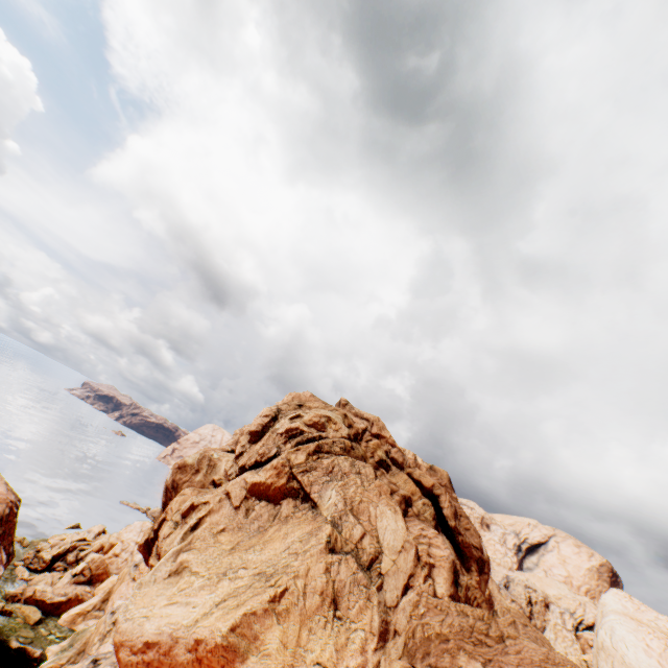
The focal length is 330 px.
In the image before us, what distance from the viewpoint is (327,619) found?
22.6m

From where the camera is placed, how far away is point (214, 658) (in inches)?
768

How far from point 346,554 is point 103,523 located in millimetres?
75163

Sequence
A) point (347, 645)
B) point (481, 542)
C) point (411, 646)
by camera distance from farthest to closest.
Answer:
point (481, 542) > point (411, 646) > point (347, 645)

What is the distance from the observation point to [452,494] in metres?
45.2

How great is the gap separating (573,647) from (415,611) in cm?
8730

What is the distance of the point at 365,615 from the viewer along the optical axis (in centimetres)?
2378

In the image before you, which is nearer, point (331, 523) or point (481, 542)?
point (331, 523)

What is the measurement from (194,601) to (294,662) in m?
7.41

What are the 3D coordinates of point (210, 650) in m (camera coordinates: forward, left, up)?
(19.53, 7.23, -18.52)

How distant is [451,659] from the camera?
21.2 m

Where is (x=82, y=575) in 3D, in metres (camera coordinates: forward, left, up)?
(45.94, 34.52, -33.23)

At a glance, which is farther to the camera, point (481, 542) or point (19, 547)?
point (19, 547)

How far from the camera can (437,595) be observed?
28.4m

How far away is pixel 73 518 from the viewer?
69.4 meters

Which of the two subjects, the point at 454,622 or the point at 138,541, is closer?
the point at 454,622

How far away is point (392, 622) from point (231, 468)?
1964cm

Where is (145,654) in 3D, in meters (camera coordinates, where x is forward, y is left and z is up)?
(19.80, 11.17, -19.02)

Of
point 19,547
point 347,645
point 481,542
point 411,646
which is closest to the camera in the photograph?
point 347,645

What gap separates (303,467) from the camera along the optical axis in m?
31.0

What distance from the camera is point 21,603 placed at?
4025 cm

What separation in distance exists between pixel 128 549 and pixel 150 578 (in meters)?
38.3

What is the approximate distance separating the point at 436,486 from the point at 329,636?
2008 centimetres
